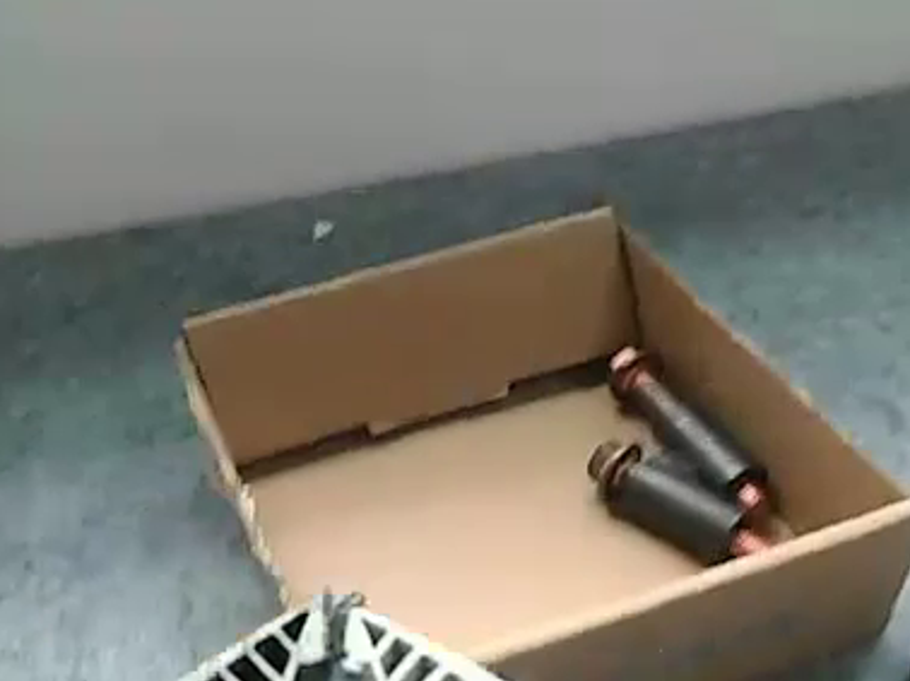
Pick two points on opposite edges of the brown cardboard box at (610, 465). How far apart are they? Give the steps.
True size ≈ 16.3 cm
Opposite edges: (267, 560), (814, 410)
Apparent size = √((814 - 267)² + (560 - 410)²) = 567 px
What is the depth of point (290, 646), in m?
0.122
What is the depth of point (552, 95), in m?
0.485
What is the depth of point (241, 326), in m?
0.336
